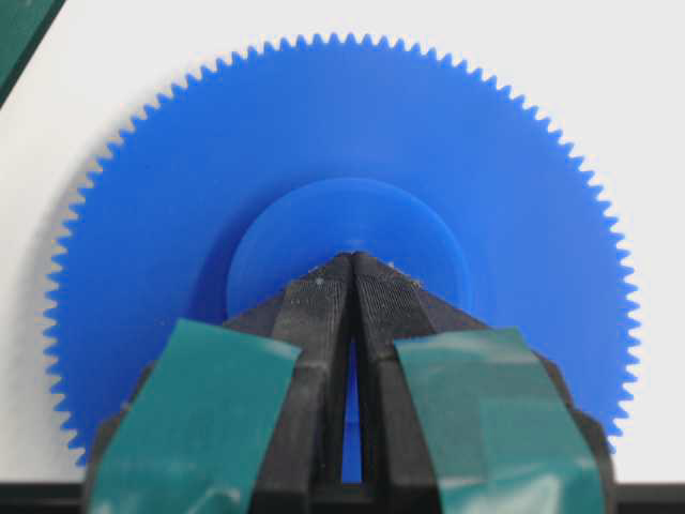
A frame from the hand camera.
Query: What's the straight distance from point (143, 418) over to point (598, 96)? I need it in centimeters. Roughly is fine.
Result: about 14cm
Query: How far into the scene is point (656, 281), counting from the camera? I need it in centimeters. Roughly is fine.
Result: about 16cm
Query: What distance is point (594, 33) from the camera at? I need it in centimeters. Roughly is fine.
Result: about 17cm
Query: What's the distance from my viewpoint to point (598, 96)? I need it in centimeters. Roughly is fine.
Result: about 17cm
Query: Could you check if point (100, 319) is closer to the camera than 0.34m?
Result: yes
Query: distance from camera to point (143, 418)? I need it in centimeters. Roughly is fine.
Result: about 7cm
